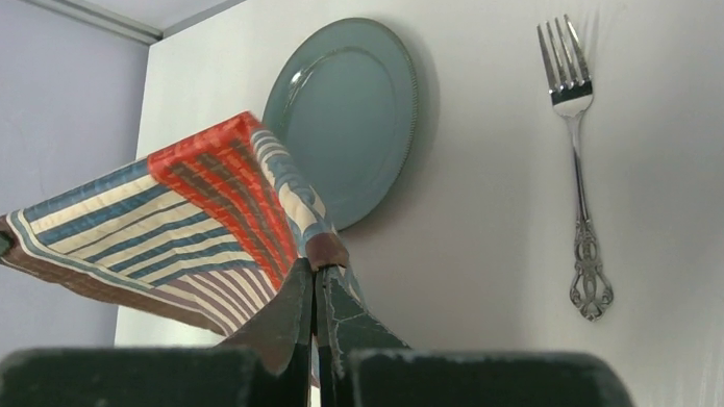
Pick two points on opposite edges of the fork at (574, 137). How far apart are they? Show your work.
Physical span ≈ 21.1 cm
Edges: (560, 21), (597, 319)
Span in pixels = √((597 - 560)² + (319 - 21)²) = 300 px
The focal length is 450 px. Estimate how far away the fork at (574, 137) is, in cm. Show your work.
Distance from the camera = focal length × physical span / span in pixels = 450 × 21.1 / 300 = 31.6 cm
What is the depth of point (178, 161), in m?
0.264
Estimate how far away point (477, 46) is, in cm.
37.1
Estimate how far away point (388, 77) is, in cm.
42.2
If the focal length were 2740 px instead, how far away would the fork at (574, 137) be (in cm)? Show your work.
Distance from the camera = focal length × physical span / span in pixels = 2740 × 21.1 / 300 = 192.7 cm
